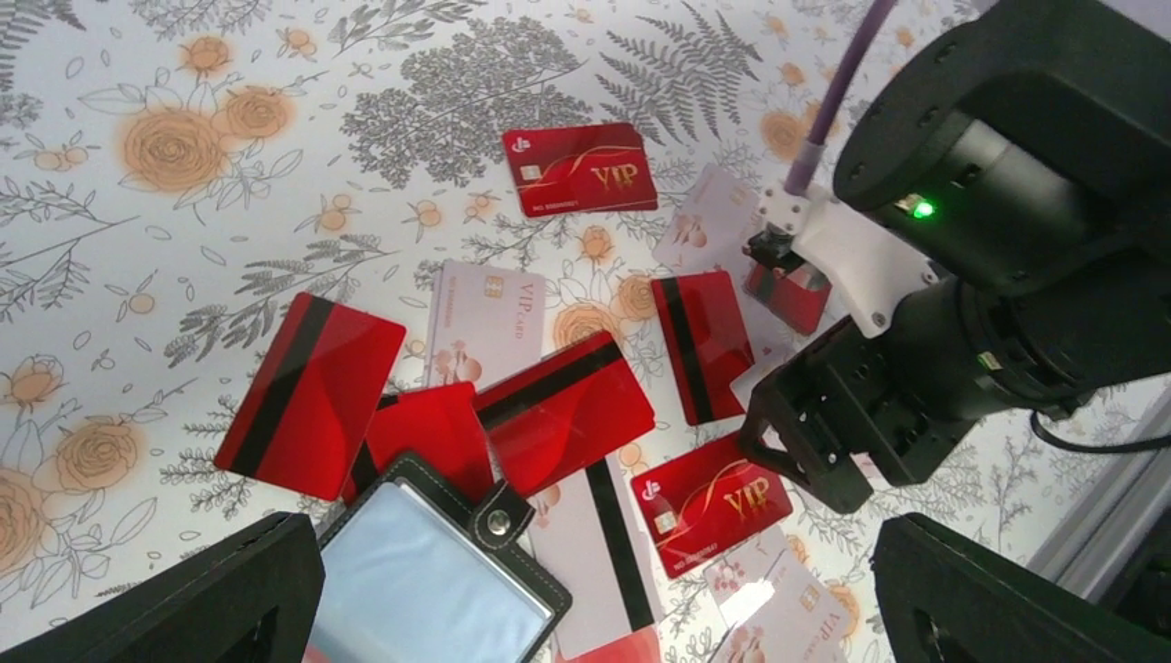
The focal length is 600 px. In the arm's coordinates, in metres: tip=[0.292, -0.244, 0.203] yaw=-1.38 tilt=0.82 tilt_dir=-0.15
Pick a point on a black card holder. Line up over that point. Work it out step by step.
Black card holder: at (493, 521)
Spot straight below the gripper: (458, 536)
Gap right in the picture ≈ 0.011 m
Gap up in the picture ≈ 0.006 m
Picture right, in the arm's axes = (cos(yaw), sin(yaw)) = (cos(-1.38), sin(-1.38)) = (0.190, -0.982)
Picture up, in the arm's axes = (-sin(yaw), cos(yaw)) = (0.982, 0.190)
Move = gap right × picture right + gap up × picture up = 0.011 × (0.190, -0.982) + 0.006 × (0.982, 0.190) = (0.008, -0.010) m
Goal = tip + move = (0.292, -0.244) + (0.008, -0.010) = (0.300, -0.254) m
Length of the move = √(0.008² + (-0.010)²) = 0.013 m
Already lined up (within 0.02 m)? 0.013 < 0.02, so yes
